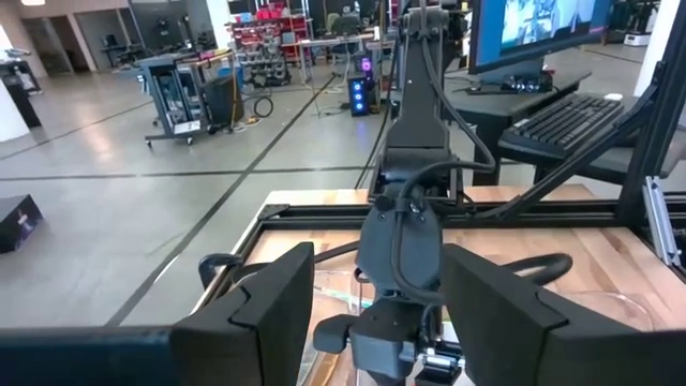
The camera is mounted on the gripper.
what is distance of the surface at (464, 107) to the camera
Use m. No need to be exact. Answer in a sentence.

The range from the camera to the surface at (464, 107) is 0.94 meters.

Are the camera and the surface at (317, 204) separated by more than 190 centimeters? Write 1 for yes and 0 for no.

0

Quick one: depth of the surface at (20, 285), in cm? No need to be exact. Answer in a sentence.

The distance from the camera to the surface at (20, 285) is 205 centimeters.

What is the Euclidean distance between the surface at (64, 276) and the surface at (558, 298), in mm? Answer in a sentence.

The actual distance between the surface at (64, 276) and the surface at (558, 298) is close to 2726 millimeters.

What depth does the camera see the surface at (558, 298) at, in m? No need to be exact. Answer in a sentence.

Along the camera's viewing axis, the surface at (558, 298) is 0.07 meters out.

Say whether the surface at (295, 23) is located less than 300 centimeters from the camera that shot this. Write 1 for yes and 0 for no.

0

